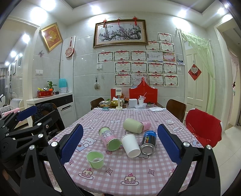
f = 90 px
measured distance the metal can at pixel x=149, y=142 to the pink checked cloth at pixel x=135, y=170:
0.12 metres
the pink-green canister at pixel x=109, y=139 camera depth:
0.36 metres
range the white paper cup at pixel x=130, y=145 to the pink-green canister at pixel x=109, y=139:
0.09 metres
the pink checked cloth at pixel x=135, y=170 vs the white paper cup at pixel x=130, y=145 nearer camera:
the pink checked cloth
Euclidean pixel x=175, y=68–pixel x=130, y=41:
0.89 metres
